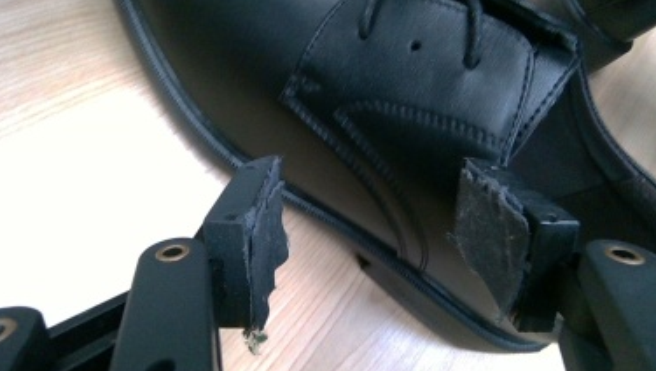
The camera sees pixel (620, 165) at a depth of 14.2 centimeters.
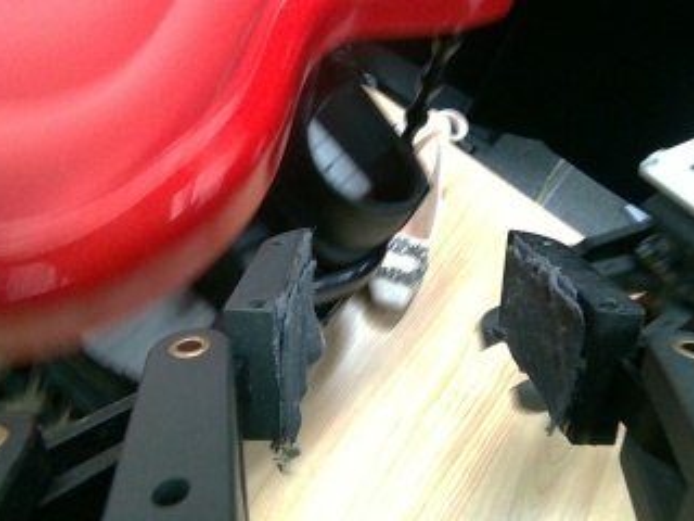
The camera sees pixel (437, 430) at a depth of 40.0 centimeters.
